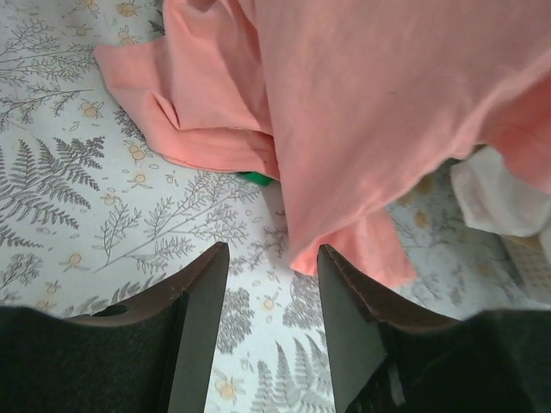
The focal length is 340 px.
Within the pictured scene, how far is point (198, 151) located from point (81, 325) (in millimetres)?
304

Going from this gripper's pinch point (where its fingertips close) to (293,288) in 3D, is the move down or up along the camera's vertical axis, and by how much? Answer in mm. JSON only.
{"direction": "down", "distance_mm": 58}

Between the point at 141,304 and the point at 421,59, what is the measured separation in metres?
0.21

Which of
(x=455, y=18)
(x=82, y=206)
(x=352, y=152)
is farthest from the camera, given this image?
(x=82, y=206)

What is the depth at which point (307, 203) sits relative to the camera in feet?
0.95

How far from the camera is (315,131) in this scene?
27.2cm

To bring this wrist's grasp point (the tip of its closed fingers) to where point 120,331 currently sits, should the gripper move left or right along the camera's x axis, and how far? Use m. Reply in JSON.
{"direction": "left", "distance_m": 0.020}

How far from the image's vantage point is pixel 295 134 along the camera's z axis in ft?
0.94

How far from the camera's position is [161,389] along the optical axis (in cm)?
7.0

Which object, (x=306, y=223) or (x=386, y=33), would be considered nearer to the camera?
(x=386, y=33)

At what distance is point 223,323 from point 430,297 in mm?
241

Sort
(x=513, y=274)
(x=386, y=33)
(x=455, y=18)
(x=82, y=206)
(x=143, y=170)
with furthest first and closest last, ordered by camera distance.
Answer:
(x=513, y=274)
(x=143, y=170)
(x=82, y=206)
(x=386, y=33)
(x=455, y=18)

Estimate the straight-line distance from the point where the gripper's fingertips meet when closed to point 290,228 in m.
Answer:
0.16

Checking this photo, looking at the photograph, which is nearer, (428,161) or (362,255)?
(428,161)

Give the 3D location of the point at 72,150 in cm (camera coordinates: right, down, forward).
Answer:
(-18.5, -5.5, 29.8)

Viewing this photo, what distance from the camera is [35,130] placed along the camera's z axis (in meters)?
0.29

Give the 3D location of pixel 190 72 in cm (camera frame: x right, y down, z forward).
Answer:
(-8.1, -12.9, 31.1)

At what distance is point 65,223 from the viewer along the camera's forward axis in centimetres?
27.7

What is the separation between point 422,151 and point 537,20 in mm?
85

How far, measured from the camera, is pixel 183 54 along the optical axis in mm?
312

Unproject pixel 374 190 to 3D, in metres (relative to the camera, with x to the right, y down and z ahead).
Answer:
(0.069, -0.015, 0.237)

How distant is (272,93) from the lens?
284mm

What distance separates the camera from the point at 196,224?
0.32m

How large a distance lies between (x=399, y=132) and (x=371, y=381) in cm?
18.7

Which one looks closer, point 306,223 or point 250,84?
point 306,223

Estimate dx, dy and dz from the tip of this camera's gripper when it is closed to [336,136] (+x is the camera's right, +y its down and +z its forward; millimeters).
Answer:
(49, -77, 112)
